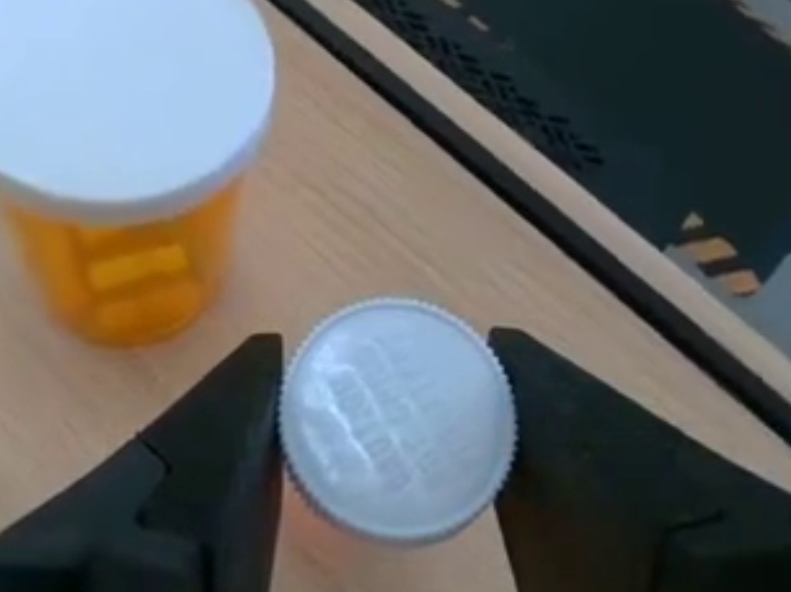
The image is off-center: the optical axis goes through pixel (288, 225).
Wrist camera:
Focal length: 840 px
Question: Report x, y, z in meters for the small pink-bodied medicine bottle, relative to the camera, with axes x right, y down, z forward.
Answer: [0.010, 0.021, 0.089]

